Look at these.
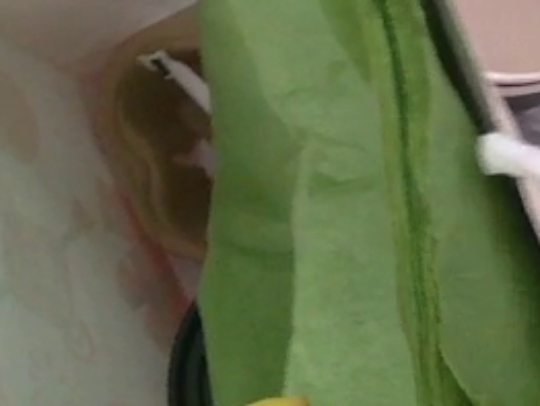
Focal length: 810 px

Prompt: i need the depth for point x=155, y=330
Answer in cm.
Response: ~31.5 cm.

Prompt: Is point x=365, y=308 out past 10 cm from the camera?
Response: Yes.

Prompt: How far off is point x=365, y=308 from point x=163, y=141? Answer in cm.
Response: ~20.3 cm.

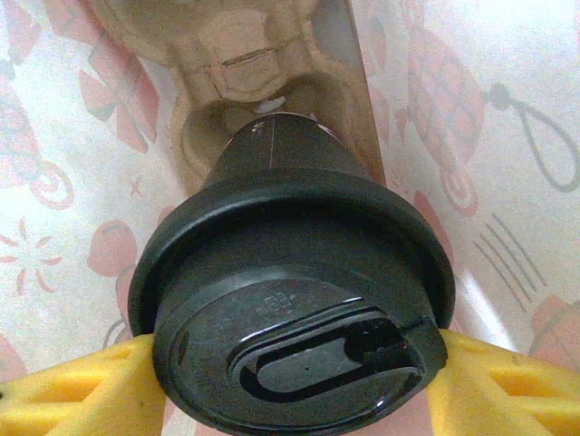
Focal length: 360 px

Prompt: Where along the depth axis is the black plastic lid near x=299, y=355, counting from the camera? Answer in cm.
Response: ~8.0 cm.

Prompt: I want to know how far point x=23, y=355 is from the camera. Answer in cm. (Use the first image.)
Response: ~23.1 cm.

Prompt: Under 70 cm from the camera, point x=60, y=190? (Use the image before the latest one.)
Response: Yes.

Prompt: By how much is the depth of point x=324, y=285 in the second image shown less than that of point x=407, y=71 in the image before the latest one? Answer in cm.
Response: 3.0 cm.

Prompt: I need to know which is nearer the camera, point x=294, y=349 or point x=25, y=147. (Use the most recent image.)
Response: Point x=294, y=349.

